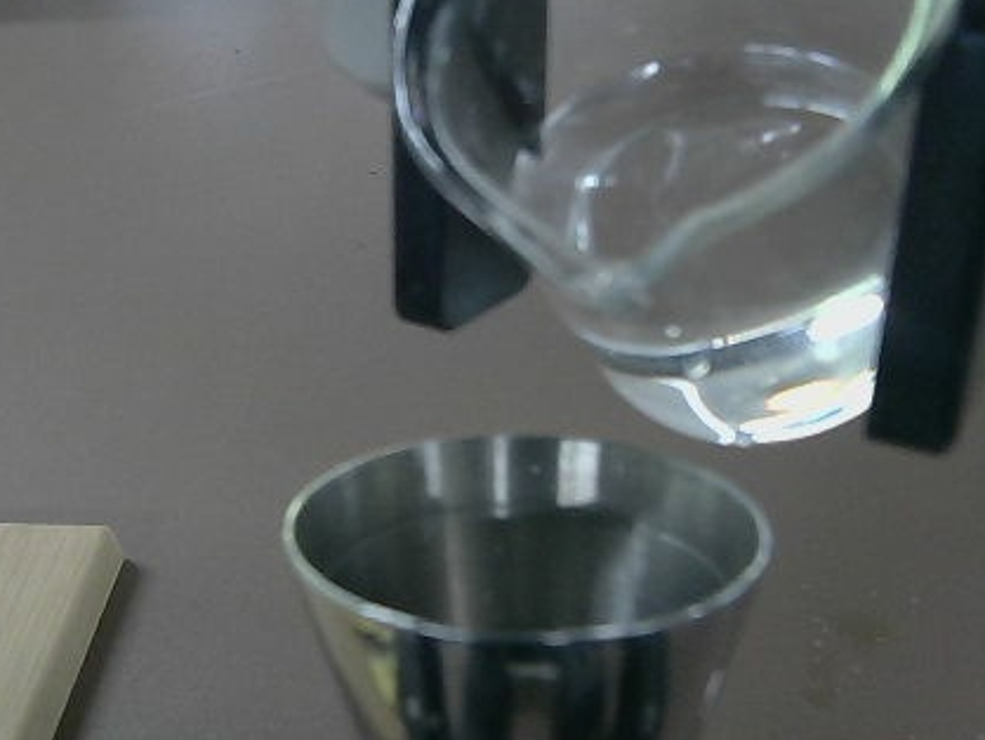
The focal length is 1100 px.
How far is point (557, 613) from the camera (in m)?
0.136
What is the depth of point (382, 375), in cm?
41.1
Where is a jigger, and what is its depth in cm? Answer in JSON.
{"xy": [526, 599], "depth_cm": 13.7}
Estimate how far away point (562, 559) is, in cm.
13.7
